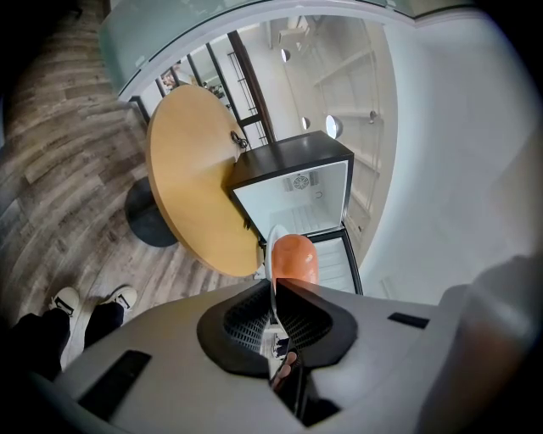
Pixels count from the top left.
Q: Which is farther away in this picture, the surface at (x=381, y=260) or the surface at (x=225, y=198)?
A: The surface at (x=381, y=260).
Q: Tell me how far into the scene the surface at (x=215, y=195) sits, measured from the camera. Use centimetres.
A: 42.0 centimetres.
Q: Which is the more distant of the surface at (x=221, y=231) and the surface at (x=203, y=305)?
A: The surface at (x=221, y=231).
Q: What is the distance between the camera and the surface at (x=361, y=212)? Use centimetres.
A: 337.9 centimetres.
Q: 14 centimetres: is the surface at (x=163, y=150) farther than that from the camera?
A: Yes.
